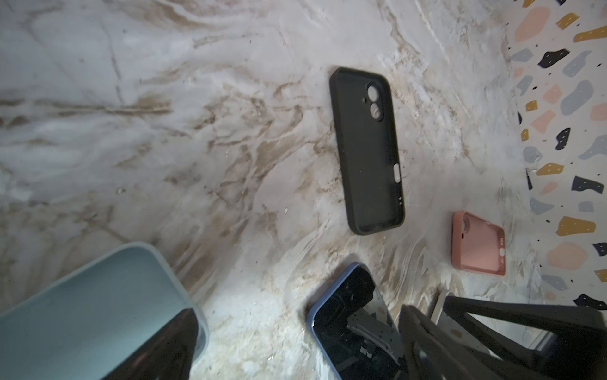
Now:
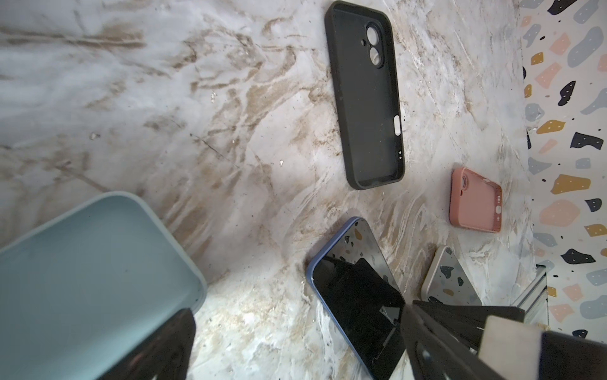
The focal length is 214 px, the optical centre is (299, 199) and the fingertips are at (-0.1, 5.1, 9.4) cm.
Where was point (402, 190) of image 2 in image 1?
[403, 234]
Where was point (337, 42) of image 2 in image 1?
[339, 100]
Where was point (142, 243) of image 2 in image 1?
[152, 290]
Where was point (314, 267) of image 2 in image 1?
[315, 314]
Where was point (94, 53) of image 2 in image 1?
[128, 120]
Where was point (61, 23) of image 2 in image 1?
[104, 97]
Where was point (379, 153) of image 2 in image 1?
[380, 199]
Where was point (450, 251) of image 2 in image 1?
[454, 295]
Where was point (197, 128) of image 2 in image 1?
[210, 180]
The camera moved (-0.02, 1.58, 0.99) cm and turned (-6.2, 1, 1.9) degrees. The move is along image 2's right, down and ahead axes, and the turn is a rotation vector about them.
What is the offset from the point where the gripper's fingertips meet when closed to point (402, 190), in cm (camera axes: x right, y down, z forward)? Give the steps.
In image 1: (403, 234)
Lens distortion: small, but non-square pixels can throw off triangulation
Depth ≈ 23.2 cm
Right of the camera = (x - centre x) · depth / focal length = (402 - 299) · 23.2 / 214 = 11.2 cm
Down from the camera = (y - centre y) · depth / focal length = (190 - 199) · 23.2 / 214 = -1.0 cm
From the fingertips = (right, down, depth) - fingertips = (11.2, -1.0, 23.2) - (-0.1, 5.1, 9.4) = (11.3, -6.1, 13.8) cm
Would the fingertips close on that exact spot? no
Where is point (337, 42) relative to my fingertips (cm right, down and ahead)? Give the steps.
In image 1: (339, 100)
Lens distortion: small
Without the rotation = (339, 100) rotated by (6.2, -1, -1.9) degrees = (334, 69)
Disparity in y = 69 - 42 = 27 px
Pixels from centre = 69 - 199 = -130 px
Depth = (focal length · move down - pixels from centre · move ahead) / disparity = (214 · 1.58 - (-130) · 0.99) / 27 = (338.12 - (-128.7)) / 27 = 466.82 / 27 = 17.3 cm
Right of the camera ≈ 3.1 cm
Down from the camera ≈ -11.9 cm
From the fingertips = (right, down, depth) - fingertips = (3.1, -11.9, 17.3) - (-0.1, 5.1, 9.4) = (3.2, -17.0, 7.9) cm
Would the fingertips close on that exact spot? no
